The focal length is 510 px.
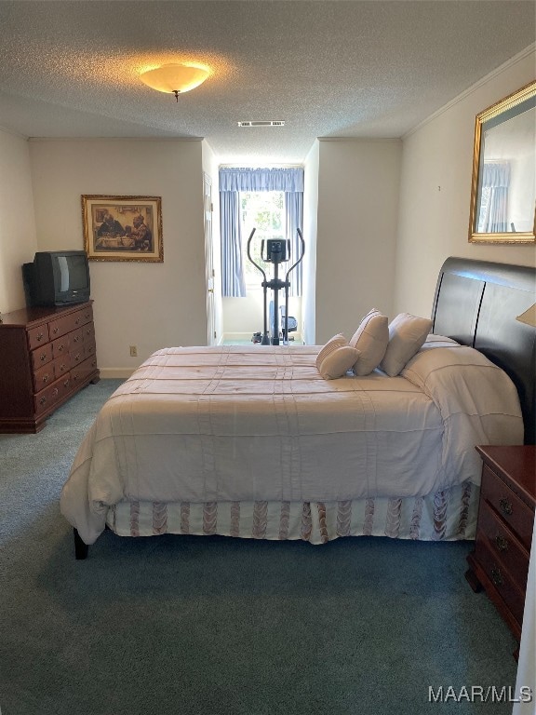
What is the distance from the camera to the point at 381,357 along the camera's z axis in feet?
9.08

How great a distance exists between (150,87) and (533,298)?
262 centimetres

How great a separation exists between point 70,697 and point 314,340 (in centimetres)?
417

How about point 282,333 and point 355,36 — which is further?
point 282,333

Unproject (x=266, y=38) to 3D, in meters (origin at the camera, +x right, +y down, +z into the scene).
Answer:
(-0.01, -1.54, 2.47)

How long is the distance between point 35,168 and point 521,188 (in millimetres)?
4373

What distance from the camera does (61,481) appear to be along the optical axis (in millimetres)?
3078

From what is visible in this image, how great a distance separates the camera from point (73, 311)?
4.59m

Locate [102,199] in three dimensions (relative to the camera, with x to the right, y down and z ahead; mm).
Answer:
(-1621, -1548, 5016)

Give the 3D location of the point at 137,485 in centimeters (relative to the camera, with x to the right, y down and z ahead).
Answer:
(-58, 57, 228)

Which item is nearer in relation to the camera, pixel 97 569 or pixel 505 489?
pixel 505 489

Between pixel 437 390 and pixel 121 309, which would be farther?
pixel 121 309

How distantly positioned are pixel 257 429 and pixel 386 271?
334 cm

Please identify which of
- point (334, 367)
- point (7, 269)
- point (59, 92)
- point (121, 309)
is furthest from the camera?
point (121, 309)

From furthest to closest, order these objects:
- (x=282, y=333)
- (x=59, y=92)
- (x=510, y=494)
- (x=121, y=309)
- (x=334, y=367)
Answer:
1. (x=282, y=333)
2. (x=121, y=309)
3. (x=59, y=92)
4. (x=334, y=367)
5. (x=510, y=494)

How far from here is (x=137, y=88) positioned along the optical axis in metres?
3.30

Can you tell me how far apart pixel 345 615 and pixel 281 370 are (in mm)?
1364

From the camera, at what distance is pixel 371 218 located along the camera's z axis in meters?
5.05

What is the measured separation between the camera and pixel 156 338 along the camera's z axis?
5.33m

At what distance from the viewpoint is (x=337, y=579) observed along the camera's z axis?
2.19m

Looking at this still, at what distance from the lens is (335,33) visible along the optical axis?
2.38 metres

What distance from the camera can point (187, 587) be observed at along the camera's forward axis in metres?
2.14

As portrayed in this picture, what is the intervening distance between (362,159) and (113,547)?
413cm
